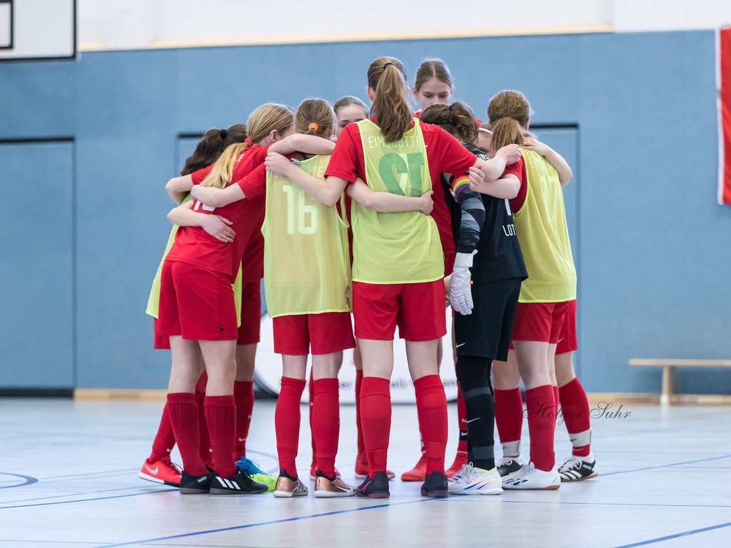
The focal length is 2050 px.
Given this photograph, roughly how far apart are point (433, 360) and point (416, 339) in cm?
12

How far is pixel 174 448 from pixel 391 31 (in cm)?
936

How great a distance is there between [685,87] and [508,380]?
1161 cm

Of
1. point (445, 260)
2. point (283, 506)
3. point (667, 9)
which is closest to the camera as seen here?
point (283, 506)

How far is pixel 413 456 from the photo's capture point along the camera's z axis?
10937 mm

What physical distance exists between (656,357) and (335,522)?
1367 centimetres

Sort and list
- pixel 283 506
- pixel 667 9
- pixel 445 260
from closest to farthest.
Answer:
pixel 283 506, pixel 445 260, pixel 667 9

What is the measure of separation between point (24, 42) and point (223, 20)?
7.53ft

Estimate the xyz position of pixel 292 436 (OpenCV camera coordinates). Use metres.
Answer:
(-0.27, 0.61, 7.75)

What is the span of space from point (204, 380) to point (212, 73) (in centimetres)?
1258

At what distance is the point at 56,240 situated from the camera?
21.8 meters

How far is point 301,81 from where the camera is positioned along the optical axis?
68.4 ft

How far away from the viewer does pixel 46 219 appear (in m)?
21.8

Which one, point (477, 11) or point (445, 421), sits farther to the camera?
point (477, 11)

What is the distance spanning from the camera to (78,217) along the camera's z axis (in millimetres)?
21617

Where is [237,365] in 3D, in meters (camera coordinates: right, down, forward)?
(-0.56, 0.40, 8.90)

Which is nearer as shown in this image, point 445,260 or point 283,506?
point 283,506

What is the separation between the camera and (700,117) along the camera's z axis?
1952cm

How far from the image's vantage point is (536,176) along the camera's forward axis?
331 inches

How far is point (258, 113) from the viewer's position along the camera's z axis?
8556 mm

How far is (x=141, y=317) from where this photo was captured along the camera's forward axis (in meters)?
21.2

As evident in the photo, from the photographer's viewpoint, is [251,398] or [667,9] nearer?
[251,398]

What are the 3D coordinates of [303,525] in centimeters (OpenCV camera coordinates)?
(-19, 77, 623)
